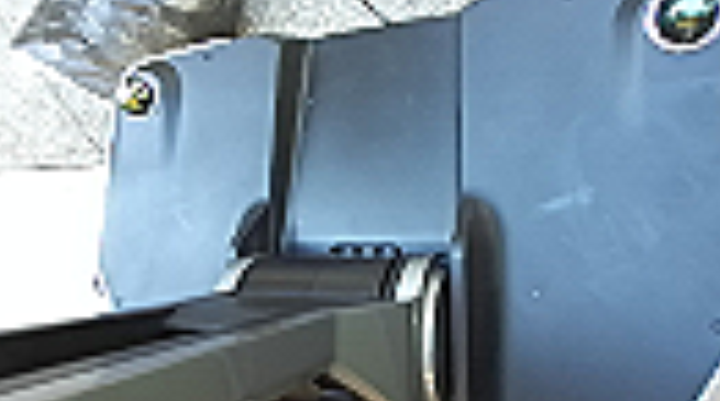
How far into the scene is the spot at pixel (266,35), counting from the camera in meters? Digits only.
0.559
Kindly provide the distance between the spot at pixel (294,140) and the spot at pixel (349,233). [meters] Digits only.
0.127
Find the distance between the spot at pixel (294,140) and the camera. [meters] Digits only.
0.549
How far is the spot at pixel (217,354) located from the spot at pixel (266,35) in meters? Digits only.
0.449
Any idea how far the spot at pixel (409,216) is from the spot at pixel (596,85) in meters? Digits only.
0.200
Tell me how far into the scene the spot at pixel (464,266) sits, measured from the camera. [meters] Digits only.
0.377
